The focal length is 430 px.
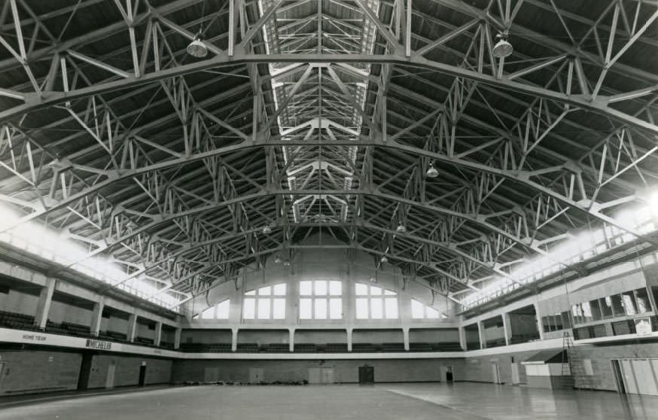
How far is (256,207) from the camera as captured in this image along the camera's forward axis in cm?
4012

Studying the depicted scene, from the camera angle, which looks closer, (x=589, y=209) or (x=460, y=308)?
(x=589, y=209)

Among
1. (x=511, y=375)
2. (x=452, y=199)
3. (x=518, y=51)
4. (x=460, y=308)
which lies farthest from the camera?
(x=460, y=308)

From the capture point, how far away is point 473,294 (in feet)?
163

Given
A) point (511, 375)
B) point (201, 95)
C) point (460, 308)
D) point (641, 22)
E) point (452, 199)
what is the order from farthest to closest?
point (460, 308)
point (511, 375)
point (452, 199)
point (201, 95)
point (641, 22)

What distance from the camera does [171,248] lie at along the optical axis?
40594mm

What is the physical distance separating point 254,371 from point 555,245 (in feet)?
120

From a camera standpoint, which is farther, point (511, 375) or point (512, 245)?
point (511, 375)

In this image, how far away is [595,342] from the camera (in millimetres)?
29062

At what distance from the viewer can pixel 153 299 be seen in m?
47.0

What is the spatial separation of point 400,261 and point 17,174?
4216 centimetres

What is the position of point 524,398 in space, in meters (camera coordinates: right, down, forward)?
(10.24, 9.88, 22.53)

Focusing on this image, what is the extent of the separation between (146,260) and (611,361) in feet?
118

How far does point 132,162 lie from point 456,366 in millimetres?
45974

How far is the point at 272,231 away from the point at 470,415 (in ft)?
123

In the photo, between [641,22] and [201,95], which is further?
[201,95]

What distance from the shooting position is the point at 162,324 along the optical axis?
5034 cm

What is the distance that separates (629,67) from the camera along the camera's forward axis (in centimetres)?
1599

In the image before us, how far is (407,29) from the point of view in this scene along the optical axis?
13438 mm

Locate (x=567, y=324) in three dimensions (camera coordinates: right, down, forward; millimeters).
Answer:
(18335, 8835, 33094)

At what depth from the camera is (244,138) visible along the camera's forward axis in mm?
21062

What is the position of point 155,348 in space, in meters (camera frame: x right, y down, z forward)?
(-18.14, 14.52, 44.97)

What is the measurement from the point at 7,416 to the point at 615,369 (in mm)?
33092
